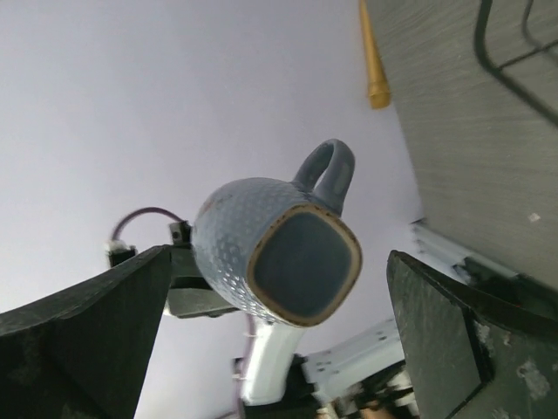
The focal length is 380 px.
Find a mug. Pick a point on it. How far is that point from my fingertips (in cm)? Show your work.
Where the fingertips would meet: pixel (276, 253), depth ≈ 14.9 cm
Mug: pixel (275, 244), depth ≈ 13.4 cm
Forward = object depth - fingertip depth = 13.4 - 14.9 = -1.5 cm
Right of the fingertips ≈ 0.0 cm
Down from the fingertips ≈ -0.5 cm
Distance = √(forward² + right² + down²) = √((-1.5)² + 0.0² + (-0.5)²) = 1.6 cm
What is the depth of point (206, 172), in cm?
79.6
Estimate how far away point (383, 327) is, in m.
0.599
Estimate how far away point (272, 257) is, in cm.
13.4
